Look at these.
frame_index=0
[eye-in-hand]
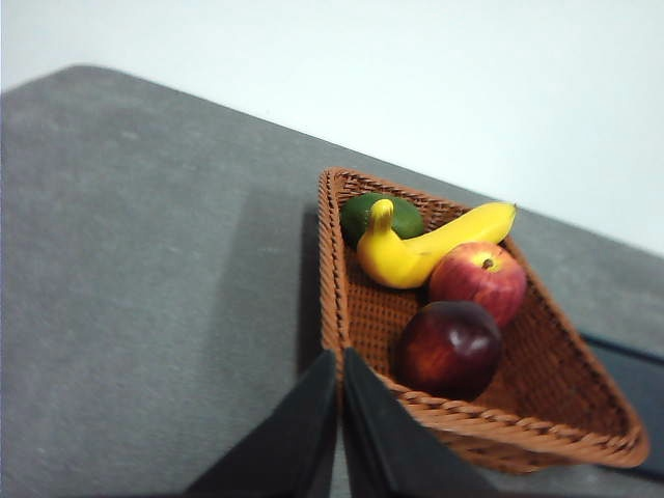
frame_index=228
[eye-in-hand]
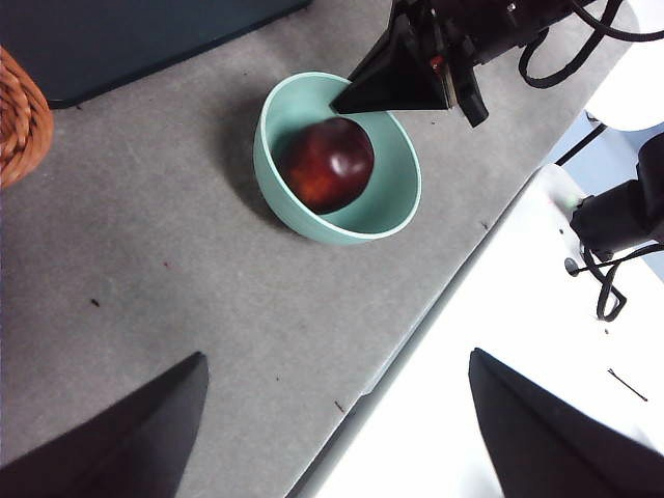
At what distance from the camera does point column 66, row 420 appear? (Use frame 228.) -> 23.6 centimetres.
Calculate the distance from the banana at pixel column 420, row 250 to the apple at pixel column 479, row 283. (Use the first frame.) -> 6.2 centimetres.
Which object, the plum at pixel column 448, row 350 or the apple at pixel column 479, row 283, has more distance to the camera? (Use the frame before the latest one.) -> The apple.
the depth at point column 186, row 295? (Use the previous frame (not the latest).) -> 32.1 centimetres.
